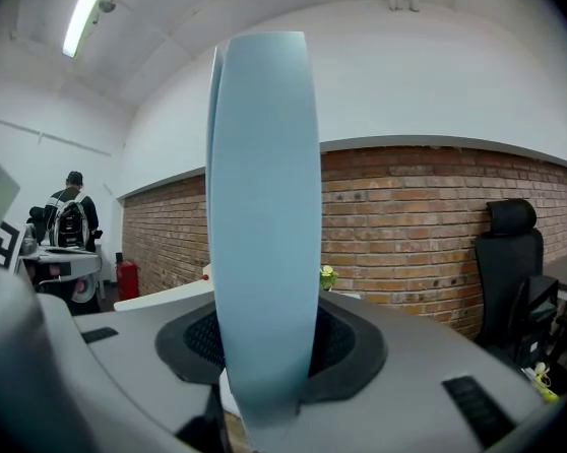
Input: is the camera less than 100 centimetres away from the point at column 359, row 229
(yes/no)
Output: yes
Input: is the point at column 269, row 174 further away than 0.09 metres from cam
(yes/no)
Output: no
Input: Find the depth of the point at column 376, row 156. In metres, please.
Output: Somewhere near 0.638 metres.
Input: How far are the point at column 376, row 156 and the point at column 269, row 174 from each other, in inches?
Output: Roughly 31.4 inches.
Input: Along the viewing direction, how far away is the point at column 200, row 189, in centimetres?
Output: I'd say 101.2 centimetres.
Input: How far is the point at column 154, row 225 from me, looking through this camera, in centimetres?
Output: It's roughly 122.7 centimetres from the lens.
